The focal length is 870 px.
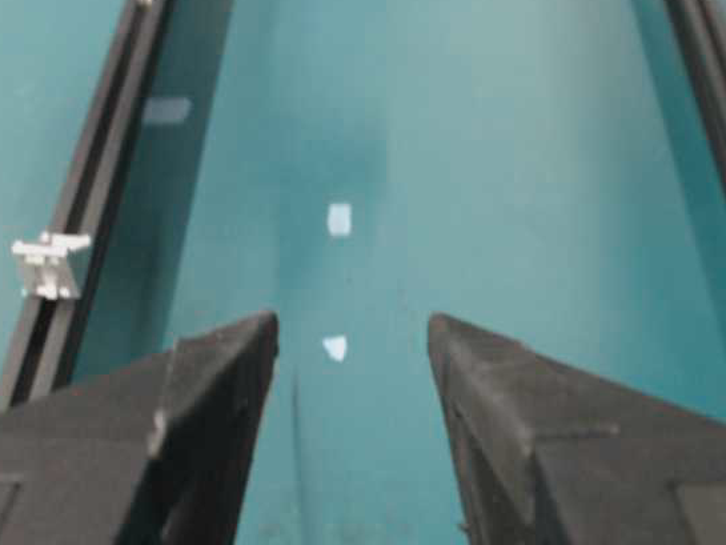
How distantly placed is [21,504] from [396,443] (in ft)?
0.92

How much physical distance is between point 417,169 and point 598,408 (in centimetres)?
35.3

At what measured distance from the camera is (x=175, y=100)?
453 mm

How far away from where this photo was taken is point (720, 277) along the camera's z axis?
41.2 cm

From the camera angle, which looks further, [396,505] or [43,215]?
[43,215]

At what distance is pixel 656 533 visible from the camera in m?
0.07

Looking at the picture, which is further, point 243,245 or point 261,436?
point 243,245

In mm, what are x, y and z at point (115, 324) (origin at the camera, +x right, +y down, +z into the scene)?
(-105, 22, 367)

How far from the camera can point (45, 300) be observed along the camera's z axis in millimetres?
330

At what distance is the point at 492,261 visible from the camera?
40.6 centimetres

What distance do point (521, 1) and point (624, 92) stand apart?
0.09 m

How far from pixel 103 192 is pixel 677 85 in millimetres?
323

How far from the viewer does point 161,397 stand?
0.10 meters

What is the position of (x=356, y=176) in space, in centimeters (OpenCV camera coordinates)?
(-0.3, -4.8, 43.2)

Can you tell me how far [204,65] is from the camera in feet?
1.54

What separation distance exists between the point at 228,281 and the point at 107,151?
0.08 metres

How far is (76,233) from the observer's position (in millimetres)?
353

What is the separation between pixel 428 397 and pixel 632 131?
0.21m

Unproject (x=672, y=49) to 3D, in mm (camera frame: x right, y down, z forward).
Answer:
(182, -131, 514)

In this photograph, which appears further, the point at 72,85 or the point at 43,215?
the point at 72,85

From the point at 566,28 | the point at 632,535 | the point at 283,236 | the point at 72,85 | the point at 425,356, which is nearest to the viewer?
the point at 632,535

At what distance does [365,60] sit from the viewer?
19.11 inches

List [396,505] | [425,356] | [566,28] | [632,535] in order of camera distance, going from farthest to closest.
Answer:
1. [566,28]
2. [425,356]
3. [396,505]
4. [632,535]
